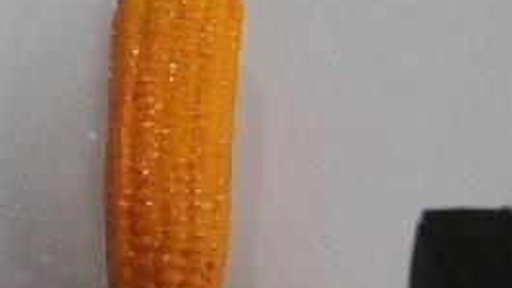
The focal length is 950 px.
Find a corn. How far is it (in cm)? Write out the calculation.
Pixel: (180, 6)
Opposite edges: (109, 156), (230, 163)
Size in pixels = sqrt((230 - 109)^2 + (163 - 156)^2) = 121 px
Physical size: about 3.9 cm
Depth = focal length * physical size / size in pixels = 950 * 3.9 / 121 = 30.6 cm
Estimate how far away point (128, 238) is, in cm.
28.9
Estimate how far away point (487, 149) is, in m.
0.347
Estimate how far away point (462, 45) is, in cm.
36.8
